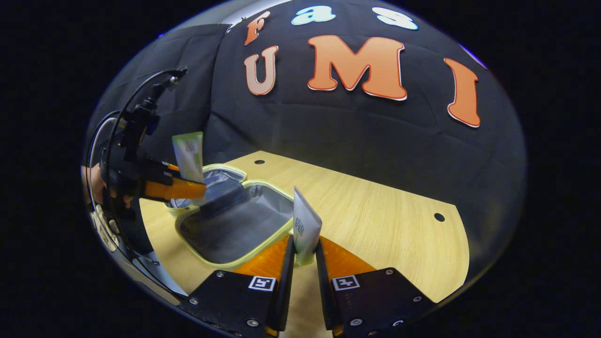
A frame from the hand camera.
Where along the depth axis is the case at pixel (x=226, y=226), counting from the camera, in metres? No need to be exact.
0.33 m.
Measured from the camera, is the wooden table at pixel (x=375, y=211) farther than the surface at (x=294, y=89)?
No.
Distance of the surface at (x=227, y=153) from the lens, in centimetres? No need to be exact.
83 cm.
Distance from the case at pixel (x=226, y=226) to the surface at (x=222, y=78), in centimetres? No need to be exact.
89 cm.
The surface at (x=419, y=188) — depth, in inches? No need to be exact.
19 in.
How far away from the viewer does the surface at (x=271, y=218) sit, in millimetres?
367 mm.
